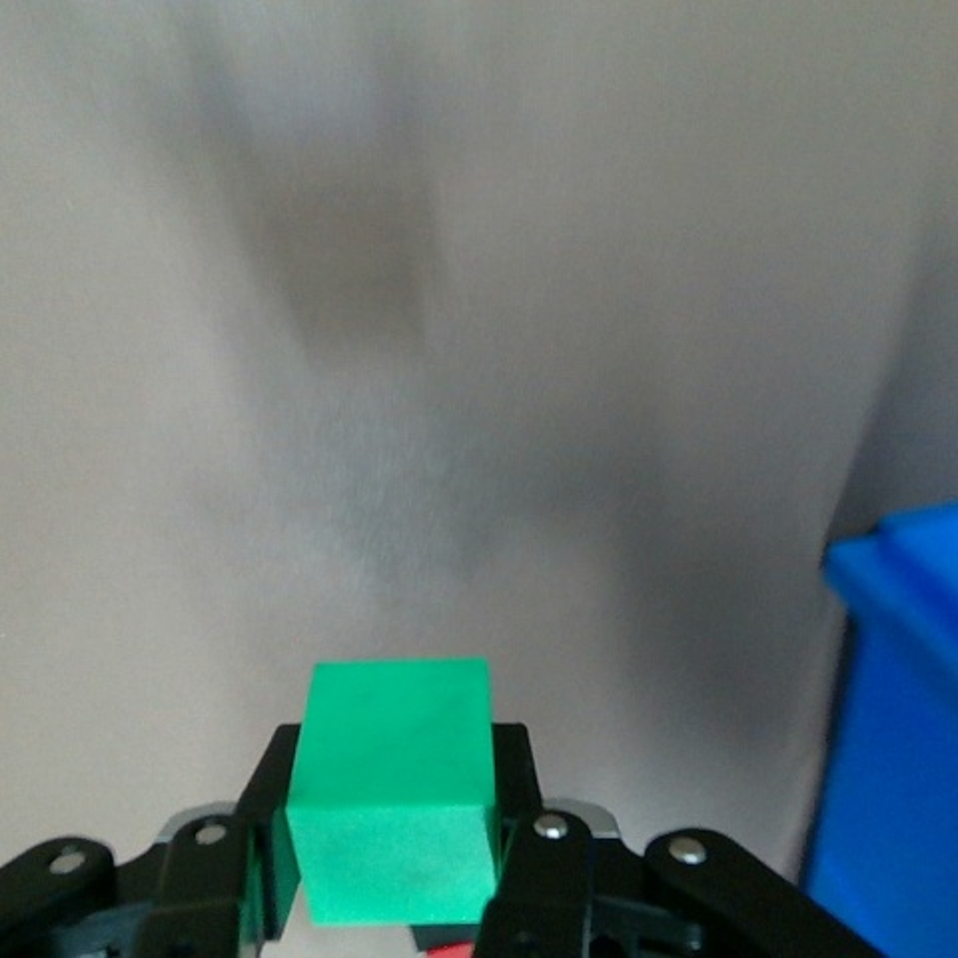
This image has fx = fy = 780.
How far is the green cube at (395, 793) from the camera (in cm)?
12.9
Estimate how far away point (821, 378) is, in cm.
25.9
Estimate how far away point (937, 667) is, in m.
0.251
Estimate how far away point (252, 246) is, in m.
0.212
